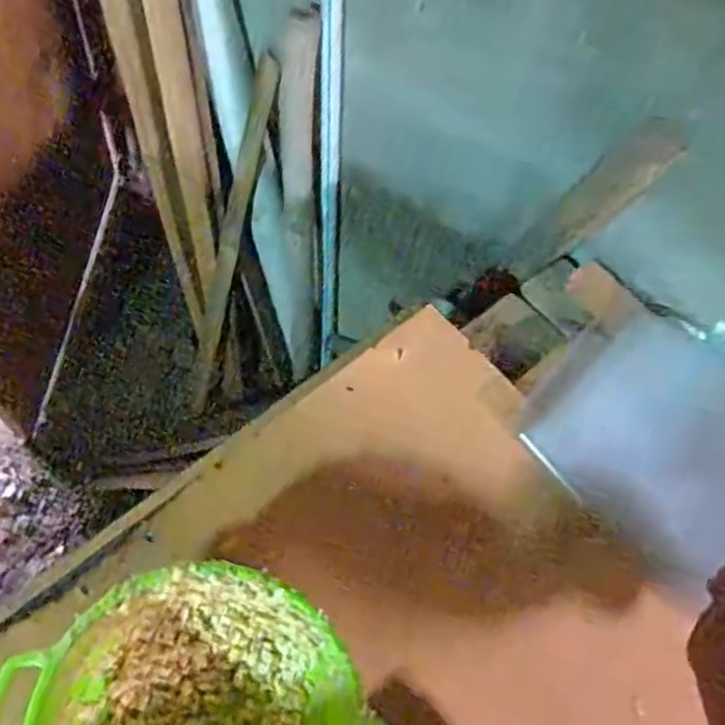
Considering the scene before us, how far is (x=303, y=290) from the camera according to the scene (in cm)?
133.1

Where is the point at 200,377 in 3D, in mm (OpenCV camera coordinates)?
(-365, 34, 1480)

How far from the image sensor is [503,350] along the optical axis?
726 mm

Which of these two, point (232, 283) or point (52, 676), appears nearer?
point (52, 676)

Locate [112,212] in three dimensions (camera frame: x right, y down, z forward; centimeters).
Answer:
(-70.7, -42.4, 184.2)

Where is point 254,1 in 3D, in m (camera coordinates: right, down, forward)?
(-0.162, -0.530, 0.994)

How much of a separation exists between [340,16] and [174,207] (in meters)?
0.491

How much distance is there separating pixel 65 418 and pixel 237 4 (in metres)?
0.997

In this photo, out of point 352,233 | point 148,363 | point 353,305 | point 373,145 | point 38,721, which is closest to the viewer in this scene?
point 38,721

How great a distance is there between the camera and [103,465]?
1519 mm

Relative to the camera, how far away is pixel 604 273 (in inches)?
31.00

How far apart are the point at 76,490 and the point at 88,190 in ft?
2.583

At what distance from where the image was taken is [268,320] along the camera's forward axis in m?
1.419

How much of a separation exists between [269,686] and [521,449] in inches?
12.48

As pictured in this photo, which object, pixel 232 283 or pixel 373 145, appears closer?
pixel 373 145

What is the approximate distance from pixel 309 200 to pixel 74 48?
0.794m

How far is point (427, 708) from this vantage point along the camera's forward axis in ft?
1.678

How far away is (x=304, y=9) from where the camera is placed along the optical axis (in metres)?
0.887

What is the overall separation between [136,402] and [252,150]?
2.456 ft

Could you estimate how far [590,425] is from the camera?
0.681 m

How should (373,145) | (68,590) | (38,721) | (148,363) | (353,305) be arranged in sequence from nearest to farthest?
(38,721)
(68,590)
(373,145)
(353,305)
(148,363)

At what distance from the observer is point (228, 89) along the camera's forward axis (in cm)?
107.8

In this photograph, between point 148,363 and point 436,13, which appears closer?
point 436,13
